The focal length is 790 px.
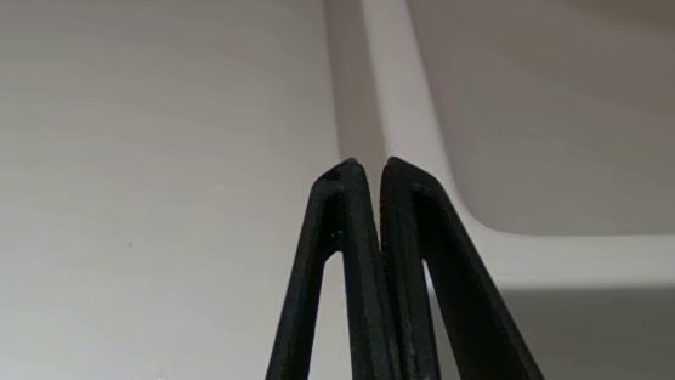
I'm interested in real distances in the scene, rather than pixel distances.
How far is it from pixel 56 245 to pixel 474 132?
19.2 centimetres

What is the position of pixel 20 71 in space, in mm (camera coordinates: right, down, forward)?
(-136, -51, 334)

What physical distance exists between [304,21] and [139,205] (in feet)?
0.465

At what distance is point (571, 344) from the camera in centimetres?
16.3

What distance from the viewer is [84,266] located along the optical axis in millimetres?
257

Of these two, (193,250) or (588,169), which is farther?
(588,169)

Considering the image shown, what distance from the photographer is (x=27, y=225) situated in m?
0.268

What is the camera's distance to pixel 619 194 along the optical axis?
0.362 m

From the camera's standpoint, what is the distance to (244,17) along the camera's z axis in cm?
37.7

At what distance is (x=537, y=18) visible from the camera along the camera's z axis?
472 mm

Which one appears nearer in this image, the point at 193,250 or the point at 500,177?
the point at 193,250

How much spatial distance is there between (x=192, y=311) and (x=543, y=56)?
0.277m

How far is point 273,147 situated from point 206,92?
0.045 m

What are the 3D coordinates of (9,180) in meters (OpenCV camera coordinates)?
(-0.120, -0.004, 0.284)

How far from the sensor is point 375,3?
247 millimetres

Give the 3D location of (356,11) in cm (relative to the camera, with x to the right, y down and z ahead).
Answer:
(0.6, -5.8, 25.9)

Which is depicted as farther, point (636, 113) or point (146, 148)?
point (636, 113)

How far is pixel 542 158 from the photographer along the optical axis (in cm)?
36.7

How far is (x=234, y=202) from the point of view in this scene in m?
0.284

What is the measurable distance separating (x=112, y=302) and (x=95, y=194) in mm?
52

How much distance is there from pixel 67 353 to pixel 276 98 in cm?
14.4
